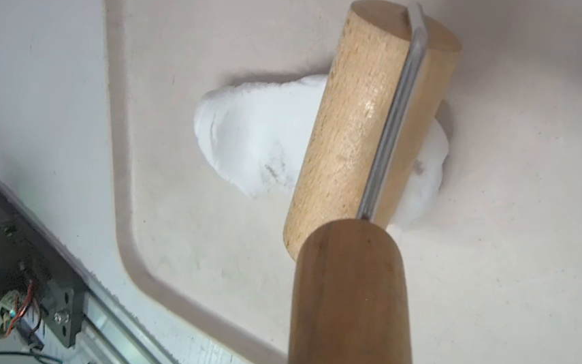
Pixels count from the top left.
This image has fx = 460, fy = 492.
[request] At what distance from the camera does the spot at pixel (434, 326) appear in inches?
[reply] ~8.5 inches.
[request] Give the depth of the spot at pixel (103, 234) relative to the camera. Report lengths in inches.
[reply] ~14.9 inches.
[request] Can you tell me whether the spot at pixel (472, 118) or the spot at pixel (376, 253) is closer to the camera?
[reply] The spot at pixel (376, 253).
[request] Find the depth of the spot at pixel (380, 203). Report lengths in inches.
[reply] ~6.0 inches.
[request] closest to cam between the spot at pixel (186, 311) and the spot at pixel (24, 221)?
[reply] The spot at pixel (186, 311).
[request] Find the distance between the spot at pixel (186, 311) and the spot at pixel (380, 203). Report lengths in inches.
[reply] ~8.4 inches.
